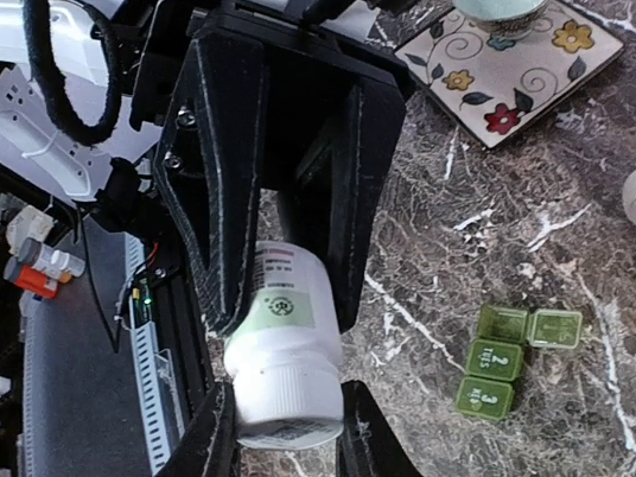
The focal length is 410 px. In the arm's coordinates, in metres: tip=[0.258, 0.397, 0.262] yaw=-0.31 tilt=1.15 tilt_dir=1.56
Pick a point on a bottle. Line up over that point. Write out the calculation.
Bottle: pixel (282, 357)
Spot straight below the gripper: (288, 399)
Gap right in the image ≈ 0.009 m
Gap up in the image ≈ 0.007 m
Image right, in the arm's axes = (cos(yaw), sin(yaw)) = (cos(-0.31), sin(-0.31)) = (0.952, -0.305)
Image up, in the arm's axes = (-sin(yaw), cos(yaw)) = (0.305, 0.952)
Move = gap right × image right + gap up × image up = 0.009 × (0.952, -0.305) + 0.007 × (0.305, 0.952) = (0.011, 0.004) m
Goal = tip + move = (0.258, 0.397) + (0.011, 0.004) = (0.269, 0.401) m
Distance to move = √(0.011² + 0.004²) = 0.012 m
Lined up before the move (within 0.02 m)? 0.012 < 0.02, so yes
